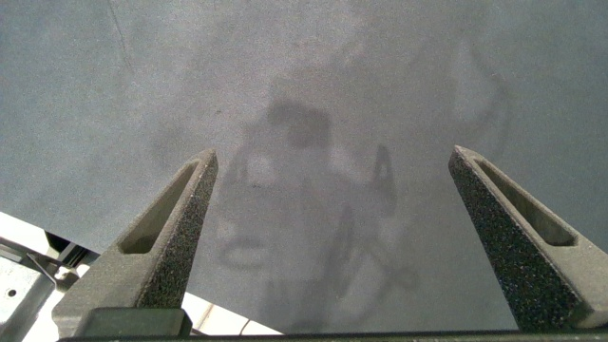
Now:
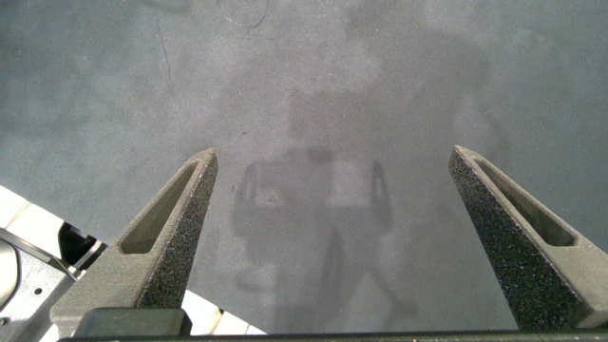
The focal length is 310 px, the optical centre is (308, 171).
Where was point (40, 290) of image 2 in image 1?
[14, 291]
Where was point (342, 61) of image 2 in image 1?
[327, 20]
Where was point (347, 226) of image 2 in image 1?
[340, 209]
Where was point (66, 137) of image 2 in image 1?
[8, 126]
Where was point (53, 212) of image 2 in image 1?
[9, 213]
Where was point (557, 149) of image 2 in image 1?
[569, 113]
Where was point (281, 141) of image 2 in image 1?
[262, 118]
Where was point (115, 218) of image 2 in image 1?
[81, 215]
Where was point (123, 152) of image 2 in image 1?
[80, 141]
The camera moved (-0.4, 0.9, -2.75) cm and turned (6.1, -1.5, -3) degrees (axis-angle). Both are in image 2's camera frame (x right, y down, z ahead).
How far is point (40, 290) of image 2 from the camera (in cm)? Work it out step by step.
Match in image 1: (14, 291)
Lens distortion: small
With the camera's turn undone = (14, 291) rotated by (-6.1, 1.5, 3) degrees = (9, 311)
Parallax in x = 9 - 40 = -31 px
Pixels from centre = 9 - 308 = -299 px
Depth = (focal length * move right - pixels from centre * move ahead) / parallax = (310 * (-0.4) - (-299) * (-2.75)) / (-31) = (-124 - 822.25) / (-31) = -946.25 / (-31) = 30.5 cm
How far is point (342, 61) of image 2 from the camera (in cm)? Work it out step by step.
Match in image 1: (327, 20)
Lens distortion: small
With the camera's turn undone = (327, 20) rotated by (-6.1, 1.5, 3) degrees = (341, 60)
Parallax in x = 341 - 342 = -1 px, too small to triangulate
Depth by eye ≈ 24.4 cm
